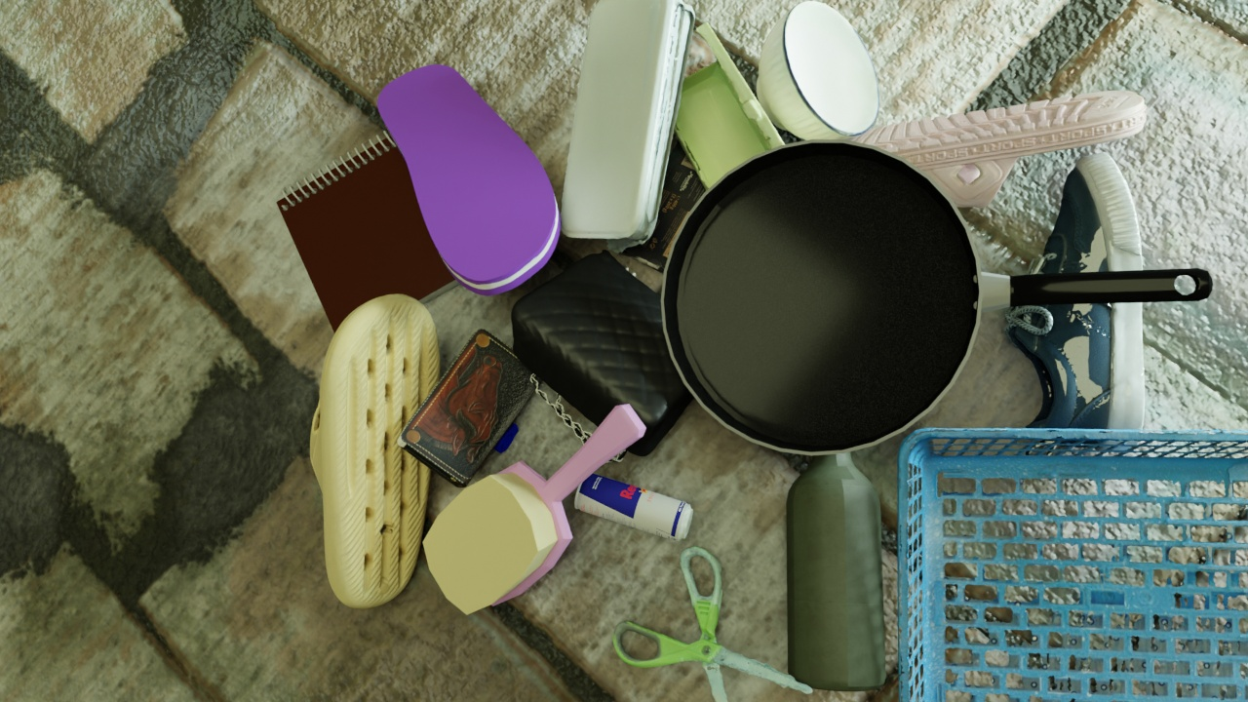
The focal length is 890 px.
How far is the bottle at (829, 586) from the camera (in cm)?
68.2
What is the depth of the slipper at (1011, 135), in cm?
71.0
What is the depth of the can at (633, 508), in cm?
73.5
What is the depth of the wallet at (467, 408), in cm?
75.1
